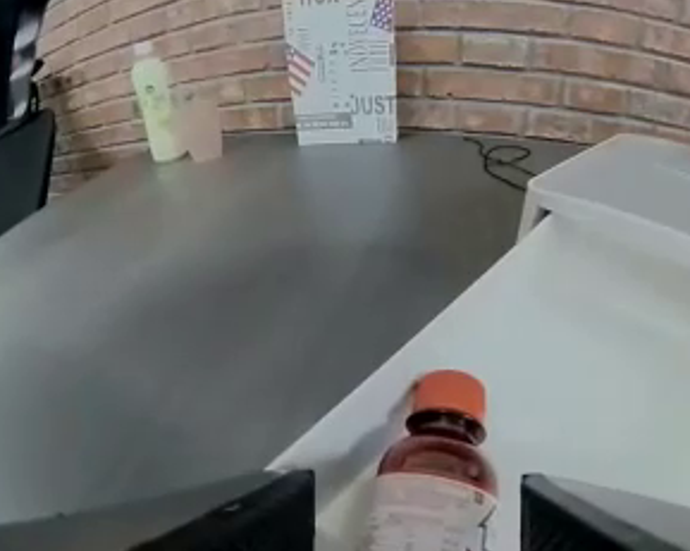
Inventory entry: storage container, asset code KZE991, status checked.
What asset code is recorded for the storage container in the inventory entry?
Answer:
The recorded asset code is KZE991.
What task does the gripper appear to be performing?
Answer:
Picking up or placing a bottle.
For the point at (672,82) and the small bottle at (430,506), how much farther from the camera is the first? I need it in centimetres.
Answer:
32.9
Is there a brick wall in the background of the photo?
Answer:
Yes, there is.
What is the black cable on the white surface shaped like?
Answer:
It is on the grey surface, loosely looped.
